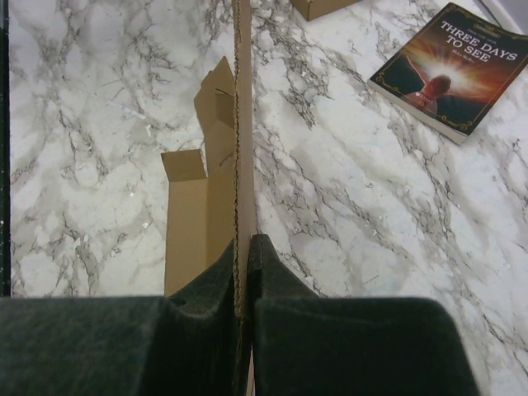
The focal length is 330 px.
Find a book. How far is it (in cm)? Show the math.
Pixel: (448, 76)
Opposite edges: (415, 35), (496, 100)
Size in pixels = sqrt((496 - 415)^2 + (100 - 35)^2) = 104 px
Actual size: about 14.7 cm
Depth = focal length * actual size / size in pixels = 330 * 14.7 / 104 = 46.6 cm
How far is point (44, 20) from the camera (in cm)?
49.7
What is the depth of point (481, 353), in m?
0.317
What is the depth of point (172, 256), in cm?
35.7
